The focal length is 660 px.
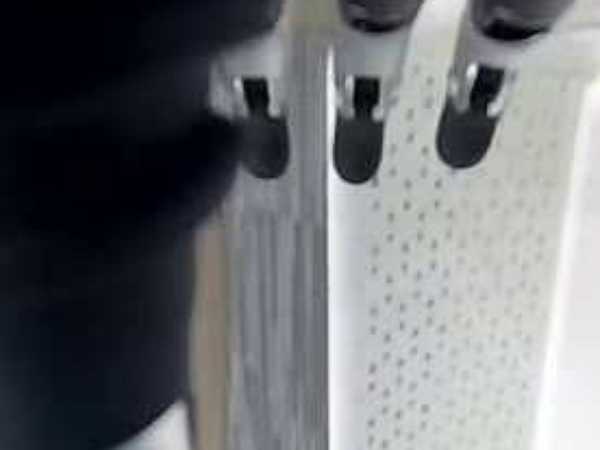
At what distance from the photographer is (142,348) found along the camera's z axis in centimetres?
6.2

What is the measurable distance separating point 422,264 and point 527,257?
53 mm

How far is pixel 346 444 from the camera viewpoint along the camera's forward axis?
324mm

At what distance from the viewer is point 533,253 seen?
314mm

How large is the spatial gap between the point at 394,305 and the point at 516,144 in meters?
0.095

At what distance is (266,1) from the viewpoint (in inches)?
2.51

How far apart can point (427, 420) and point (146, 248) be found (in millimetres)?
299

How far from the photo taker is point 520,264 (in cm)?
31.4

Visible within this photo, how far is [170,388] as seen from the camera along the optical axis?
0.222 feet

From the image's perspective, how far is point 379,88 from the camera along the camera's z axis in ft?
0.600

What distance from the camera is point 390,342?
0.316m

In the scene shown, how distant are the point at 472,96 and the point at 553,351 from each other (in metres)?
0.197

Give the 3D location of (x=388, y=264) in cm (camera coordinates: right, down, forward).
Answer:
(4.2, 1.9, 30.7)

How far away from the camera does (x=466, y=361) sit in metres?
0.323

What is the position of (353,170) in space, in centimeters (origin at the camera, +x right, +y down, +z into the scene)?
(1.8, -1.8, 22.0)

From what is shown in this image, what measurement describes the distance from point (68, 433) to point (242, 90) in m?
0.108

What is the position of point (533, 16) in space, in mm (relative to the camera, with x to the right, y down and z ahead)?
(40, -35, 111)
